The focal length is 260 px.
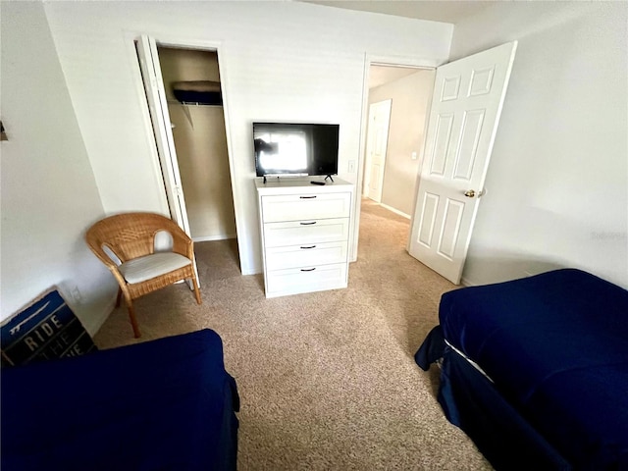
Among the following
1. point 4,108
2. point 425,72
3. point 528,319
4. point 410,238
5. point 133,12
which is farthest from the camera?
point 425,72

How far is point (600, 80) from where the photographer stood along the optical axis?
1525 mm

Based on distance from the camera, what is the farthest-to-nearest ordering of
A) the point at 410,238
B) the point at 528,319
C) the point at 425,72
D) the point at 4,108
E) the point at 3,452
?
the point at 425,72, the point at 410,238, the point at 4,108, the point at 528,319, the point at 3,452

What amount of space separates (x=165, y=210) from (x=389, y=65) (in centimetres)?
253

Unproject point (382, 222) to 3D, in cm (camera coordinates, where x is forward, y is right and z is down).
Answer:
(444, 118, -23)

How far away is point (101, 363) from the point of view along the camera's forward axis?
978 mm

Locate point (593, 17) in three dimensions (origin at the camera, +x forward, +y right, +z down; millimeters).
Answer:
(1521, 1661, -1299)

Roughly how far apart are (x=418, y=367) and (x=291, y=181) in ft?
5.88

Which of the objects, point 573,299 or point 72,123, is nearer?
point 573,299

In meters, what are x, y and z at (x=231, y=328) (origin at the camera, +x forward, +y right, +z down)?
(1.98, -0.64, 0.72)

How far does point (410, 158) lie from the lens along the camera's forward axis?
4.48m

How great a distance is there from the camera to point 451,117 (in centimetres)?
237

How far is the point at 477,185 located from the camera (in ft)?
7.21

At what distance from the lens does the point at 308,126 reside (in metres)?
2.24

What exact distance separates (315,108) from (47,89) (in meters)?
1.95

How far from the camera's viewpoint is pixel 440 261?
272cm

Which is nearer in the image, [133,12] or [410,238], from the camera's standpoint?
[133,12]

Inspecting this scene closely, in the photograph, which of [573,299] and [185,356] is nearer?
[185,356]

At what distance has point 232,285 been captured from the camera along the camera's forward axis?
2.54m

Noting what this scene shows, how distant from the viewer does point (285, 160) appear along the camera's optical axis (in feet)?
7.44

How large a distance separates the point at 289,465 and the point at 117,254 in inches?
76.2

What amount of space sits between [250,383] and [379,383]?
2.56 feet

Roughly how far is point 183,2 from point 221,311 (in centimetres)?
240
